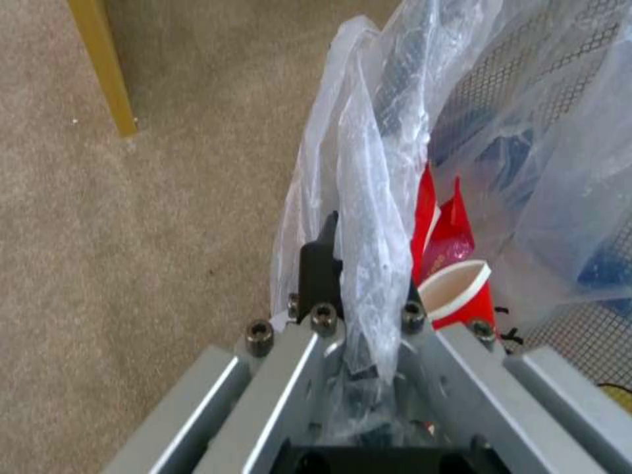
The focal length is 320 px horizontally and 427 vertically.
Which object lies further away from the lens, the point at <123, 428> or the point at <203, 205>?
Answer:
the point at <203, 205>
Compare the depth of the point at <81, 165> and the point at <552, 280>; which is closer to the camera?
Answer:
the point at <552, 280>
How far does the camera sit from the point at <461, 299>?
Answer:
19.7 cm
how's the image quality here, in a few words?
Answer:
Well lit but a bit soft
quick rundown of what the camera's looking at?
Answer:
A metal gripper is at the bottom of the frame with clear plastic bag material bunched between its jaws. The bag appears to line a mesh bin on the right with red and white trash inside. Brown carpet fills the left side, with a yellowish leg-like piece at the top left.
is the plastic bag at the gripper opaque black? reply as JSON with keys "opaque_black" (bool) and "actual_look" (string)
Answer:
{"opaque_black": false, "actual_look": "clear, see-through plastic"}
